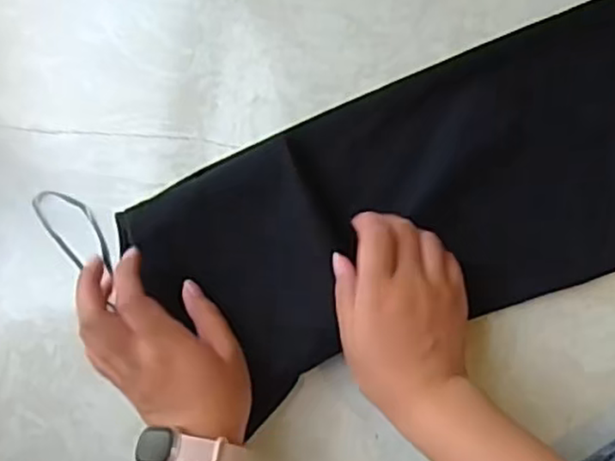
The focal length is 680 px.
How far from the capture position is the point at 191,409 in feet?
1.318

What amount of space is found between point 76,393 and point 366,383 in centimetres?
23.4

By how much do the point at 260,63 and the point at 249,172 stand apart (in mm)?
84

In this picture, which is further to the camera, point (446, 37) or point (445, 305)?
point (446, 37)

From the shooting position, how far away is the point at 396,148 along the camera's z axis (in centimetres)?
47.7

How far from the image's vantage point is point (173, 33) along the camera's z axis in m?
0.494

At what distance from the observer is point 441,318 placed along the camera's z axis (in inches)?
15.44

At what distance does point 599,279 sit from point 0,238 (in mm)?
429

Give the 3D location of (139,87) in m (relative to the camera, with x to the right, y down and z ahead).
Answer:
(-0.119, -0.101, 0.496)

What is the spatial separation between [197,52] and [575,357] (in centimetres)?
33.6

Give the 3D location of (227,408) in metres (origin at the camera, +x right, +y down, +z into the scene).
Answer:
(-0.048, 0.108, 0.408)

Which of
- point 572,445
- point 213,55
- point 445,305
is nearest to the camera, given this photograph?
point 445,305

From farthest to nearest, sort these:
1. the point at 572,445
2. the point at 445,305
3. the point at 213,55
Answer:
the point at 213,55
the point at 572,445
the point at 445,305

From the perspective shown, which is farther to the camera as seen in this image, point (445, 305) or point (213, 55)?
point (213, 55)

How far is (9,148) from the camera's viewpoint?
502 mm

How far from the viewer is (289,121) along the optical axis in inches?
18.95

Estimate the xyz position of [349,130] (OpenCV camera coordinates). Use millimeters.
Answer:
(29, -69, 477)

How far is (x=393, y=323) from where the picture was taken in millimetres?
388

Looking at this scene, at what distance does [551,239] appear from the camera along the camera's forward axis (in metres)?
0.458

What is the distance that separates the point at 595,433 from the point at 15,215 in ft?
1.428

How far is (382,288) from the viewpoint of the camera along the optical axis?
0.390 m

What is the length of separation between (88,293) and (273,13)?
0.762 ft
